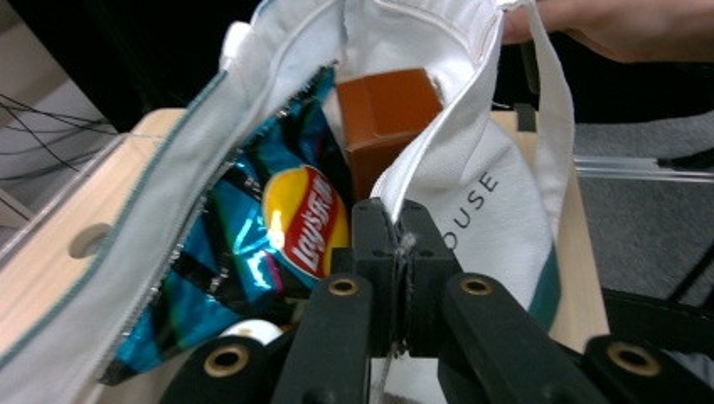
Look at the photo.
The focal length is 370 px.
The brown box at x=388, y=118 has a depth from the camera of 18 cm.
In terms of distance to the camera, between the blue crisp packet at x=288, y=228 and the spot at x=588, y=204 the larger belongs to the spot at x=588, y=204.
The spot at x=583, y=179 lies at roughly 123 cm from the camera.
The z-distance from the camera to the spot at x=290, y=159 is 19 cm.
